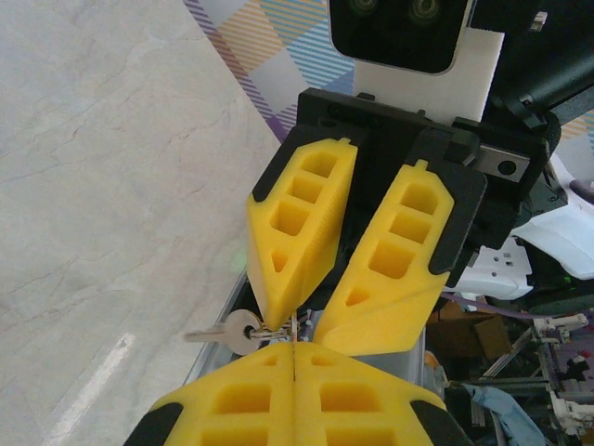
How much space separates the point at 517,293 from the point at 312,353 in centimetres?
38.5

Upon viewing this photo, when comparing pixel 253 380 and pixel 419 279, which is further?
pixel 419 279

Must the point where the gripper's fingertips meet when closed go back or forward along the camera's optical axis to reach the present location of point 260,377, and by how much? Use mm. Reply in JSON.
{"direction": "back", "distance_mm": 22}

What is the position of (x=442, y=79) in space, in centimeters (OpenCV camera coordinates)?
(5.6, -5.4, 13.5)

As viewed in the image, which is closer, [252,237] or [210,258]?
[252,237]

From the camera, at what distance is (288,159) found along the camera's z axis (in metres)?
0.13

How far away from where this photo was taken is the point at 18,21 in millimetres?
338

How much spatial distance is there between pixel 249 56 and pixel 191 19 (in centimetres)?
11.6

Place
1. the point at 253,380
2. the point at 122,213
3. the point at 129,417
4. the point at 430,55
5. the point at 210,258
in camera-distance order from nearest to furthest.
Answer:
the point at 253,380 → the point at 430,55 → the point at 129,417 → the point at 122,213 → the point at 210,258

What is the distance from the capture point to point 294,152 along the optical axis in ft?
0.42

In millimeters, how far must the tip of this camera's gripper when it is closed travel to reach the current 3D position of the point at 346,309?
19

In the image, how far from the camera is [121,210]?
0.37 metres

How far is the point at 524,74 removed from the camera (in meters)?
0.17

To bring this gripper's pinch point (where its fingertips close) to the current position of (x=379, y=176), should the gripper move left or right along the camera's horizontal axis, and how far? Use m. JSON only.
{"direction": "right", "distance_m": 0.035}

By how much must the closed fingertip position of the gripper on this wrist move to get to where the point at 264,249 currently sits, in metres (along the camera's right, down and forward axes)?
(-0.009, -0.028, 0.014)

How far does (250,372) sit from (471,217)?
0.250 feet

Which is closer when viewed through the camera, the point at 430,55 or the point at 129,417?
the point at 430,55

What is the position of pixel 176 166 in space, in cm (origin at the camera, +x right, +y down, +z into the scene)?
(-14.0, -7.0, 44.4)

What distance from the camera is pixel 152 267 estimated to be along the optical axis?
37.9cm

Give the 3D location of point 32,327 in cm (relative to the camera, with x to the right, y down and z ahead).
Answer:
(-20.2, 8.1, 28.1)

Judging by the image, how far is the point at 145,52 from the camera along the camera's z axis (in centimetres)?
45.4

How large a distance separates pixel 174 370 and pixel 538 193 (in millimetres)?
353

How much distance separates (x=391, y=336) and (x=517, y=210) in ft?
0.27

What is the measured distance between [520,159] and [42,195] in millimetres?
350

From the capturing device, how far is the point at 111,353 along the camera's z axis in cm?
32.2

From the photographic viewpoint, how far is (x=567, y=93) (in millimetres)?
167

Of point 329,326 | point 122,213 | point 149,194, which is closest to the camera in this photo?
point 329,326
